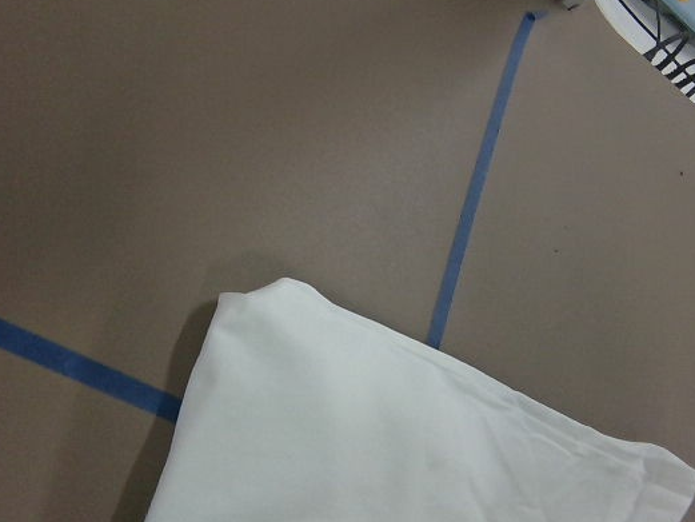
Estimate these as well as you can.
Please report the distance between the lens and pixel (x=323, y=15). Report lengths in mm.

357 mm.

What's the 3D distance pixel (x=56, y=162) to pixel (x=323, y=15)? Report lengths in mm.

174 mm.

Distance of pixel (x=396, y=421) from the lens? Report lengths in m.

0.322 m.

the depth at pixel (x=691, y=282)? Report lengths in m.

0.481 m.

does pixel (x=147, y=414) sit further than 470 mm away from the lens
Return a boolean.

False

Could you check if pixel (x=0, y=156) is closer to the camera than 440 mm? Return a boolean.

True

